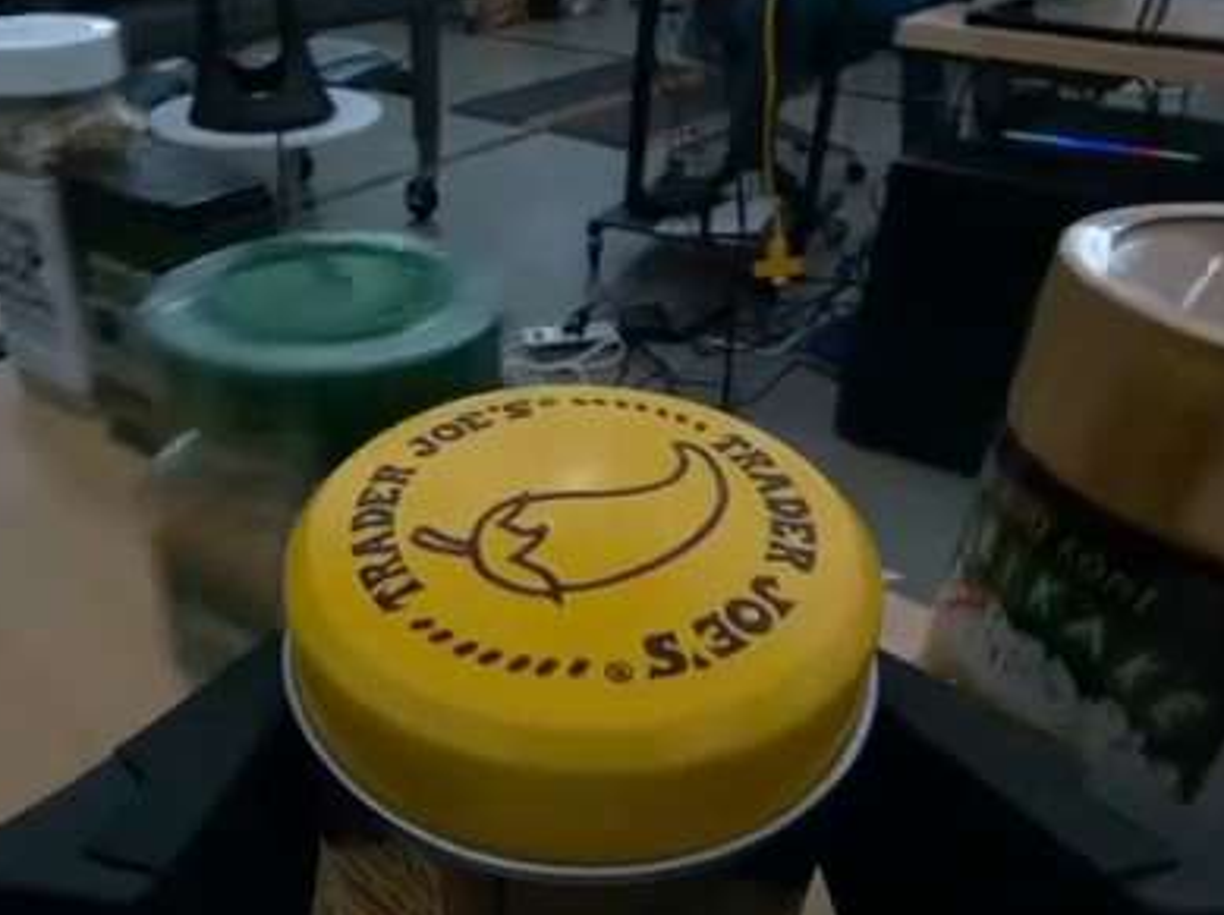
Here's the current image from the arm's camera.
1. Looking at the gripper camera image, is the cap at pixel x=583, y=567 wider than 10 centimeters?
No
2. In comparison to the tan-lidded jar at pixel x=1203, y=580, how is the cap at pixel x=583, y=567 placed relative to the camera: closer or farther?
closer
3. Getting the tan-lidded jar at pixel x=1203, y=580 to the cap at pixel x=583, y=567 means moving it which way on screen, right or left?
left
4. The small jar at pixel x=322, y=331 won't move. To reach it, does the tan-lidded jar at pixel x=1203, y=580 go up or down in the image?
up
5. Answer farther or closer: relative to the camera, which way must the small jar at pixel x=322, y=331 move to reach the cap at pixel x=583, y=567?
closer
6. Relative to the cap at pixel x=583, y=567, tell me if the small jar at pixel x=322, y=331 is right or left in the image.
left
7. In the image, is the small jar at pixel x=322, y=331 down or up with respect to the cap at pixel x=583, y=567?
up
